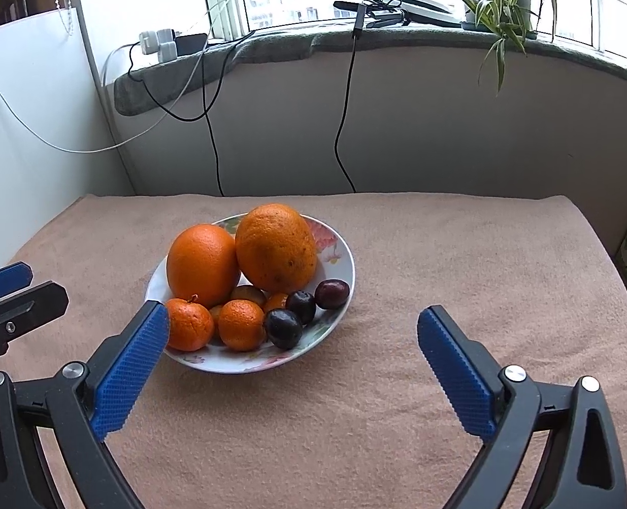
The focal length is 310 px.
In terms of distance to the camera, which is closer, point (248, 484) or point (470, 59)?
point (248, 484)

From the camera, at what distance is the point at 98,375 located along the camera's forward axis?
2.55 inches

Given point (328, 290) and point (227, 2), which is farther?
point (227, 2)

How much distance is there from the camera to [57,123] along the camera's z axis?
15.78 inches

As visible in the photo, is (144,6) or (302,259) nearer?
(302,259)

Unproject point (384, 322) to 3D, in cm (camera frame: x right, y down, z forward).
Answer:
(5.6, 5.4, 24.0)

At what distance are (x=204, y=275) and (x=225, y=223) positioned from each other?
100 millimetres

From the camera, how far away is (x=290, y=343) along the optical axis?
19.9cm

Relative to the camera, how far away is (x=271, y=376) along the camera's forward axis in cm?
21.4

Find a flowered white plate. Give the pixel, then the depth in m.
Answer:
(340, 248), 0.267 m

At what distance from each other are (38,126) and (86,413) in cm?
59.1

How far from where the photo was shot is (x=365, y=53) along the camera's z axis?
377 millimetres

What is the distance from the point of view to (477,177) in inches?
18.21

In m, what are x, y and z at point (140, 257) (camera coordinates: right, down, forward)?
(-0.207, 0.008, 0.336)

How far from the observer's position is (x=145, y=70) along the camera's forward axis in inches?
17.55

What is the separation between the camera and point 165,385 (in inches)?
8.20

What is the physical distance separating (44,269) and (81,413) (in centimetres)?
44.4

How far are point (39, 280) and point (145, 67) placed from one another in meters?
0.46

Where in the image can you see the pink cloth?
[467,264]
